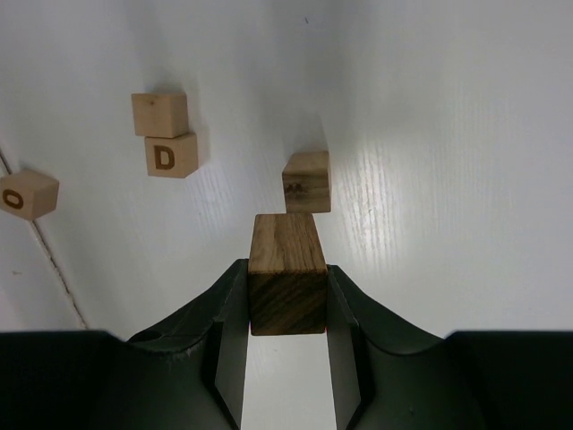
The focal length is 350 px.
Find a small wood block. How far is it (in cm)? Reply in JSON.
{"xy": [287, 266], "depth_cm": 12.9}
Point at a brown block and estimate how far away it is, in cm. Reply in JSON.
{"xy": [29, 192], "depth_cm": 28.8}
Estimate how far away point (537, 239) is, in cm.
28.2
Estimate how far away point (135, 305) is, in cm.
35.4
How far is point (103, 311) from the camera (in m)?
0.361
